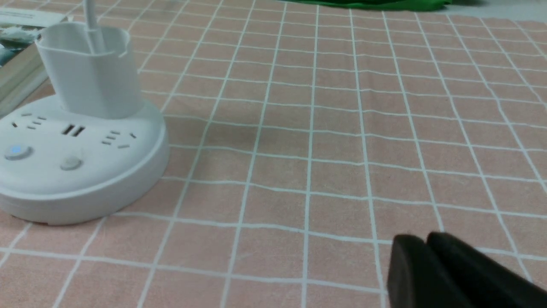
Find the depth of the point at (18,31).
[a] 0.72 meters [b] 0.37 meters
b
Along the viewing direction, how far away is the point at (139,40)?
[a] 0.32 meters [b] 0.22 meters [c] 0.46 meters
c
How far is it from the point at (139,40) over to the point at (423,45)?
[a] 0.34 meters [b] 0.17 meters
a
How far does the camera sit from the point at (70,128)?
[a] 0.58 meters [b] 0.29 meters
b
